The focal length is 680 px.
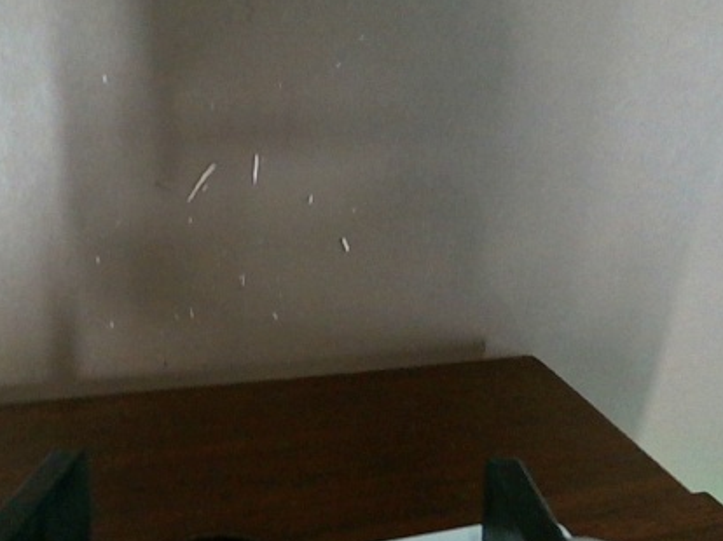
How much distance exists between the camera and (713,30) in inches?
11.78

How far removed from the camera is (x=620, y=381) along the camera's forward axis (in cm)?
36.2

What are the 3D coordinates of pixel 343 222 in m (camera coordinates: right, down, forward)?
(-0.008, -0.020, 0.276)

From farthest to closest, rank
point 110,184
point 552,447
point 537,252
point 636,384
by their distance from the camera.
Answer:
point 636,384 > point 537,252 > point 552,447 > point 110,184

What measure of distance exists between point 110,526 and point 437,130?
0.186 meters

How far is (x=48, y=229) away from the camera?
0.236 meters

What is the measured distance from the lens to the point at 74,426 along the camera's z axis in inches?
9.33

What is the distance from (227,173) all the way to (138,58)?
52mm

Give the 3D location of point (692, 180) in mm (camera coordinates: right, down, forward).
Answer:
(153, -42, 327)

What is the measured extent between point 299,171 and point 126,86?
71 millimetres

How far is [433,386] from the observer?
29.0 cm

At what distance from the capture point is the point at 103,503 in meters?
0.205

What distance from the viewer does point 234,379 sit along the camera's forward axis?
0.287 metres

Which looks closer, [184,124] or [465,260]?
[184,124]

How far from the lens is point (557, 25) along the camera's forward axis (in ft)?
0.900

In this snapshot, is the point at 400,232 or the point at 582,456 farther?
the point at 400,232

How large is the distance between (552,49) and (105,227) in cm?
19.0

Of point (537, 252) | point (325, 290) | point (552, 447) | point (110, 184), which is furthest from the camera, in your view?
point (537, 252)

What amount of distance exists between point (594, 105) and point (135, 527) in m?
0.242

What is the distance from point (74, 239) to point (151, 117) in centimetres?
5.4

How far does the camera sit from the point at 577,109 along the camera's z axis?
0.958 ft

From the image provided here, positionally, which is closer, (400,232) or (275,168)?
(275,168)

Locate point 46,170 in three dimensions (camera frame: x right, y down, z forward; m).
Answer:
(-0.111, -0.035, 0.228)
